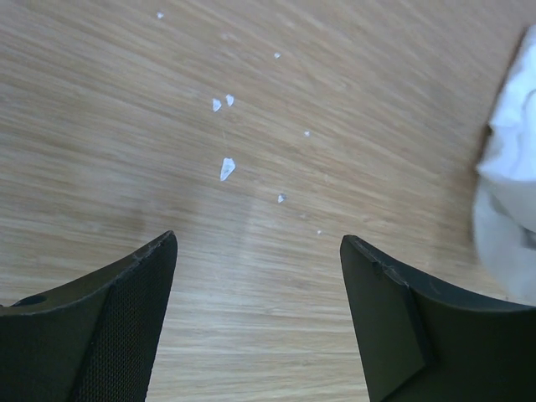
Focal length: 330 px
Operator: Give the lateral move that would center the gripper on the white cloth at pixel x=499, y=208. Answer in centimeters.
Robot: Should be 27.4 centimeters to the right.
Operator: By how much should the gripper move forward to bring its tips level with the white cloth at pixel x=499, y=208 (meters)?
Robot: Close to 0.154 meters.
